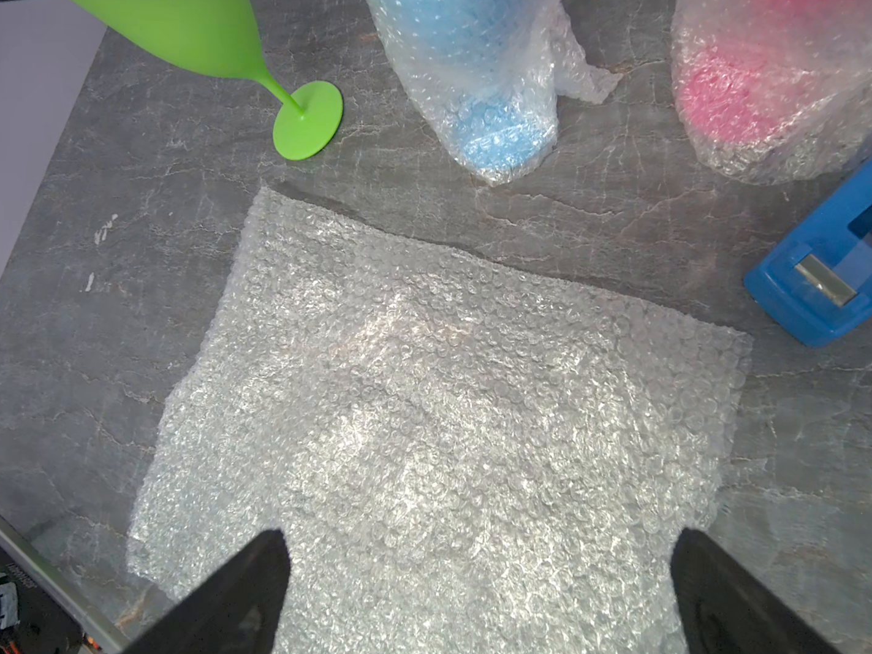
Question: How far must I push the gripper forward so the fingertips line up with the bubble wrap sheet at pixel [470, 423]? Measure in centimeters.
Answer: 15.5

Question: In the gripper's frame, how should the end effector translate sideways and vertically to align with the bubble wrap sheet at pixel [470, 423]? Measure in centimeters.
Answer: left: 0.5; down: 9.0

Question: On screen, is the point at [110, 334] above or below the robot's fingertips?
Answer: above

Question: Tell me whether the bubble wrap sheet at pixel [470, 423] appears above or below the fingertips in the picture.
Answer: above

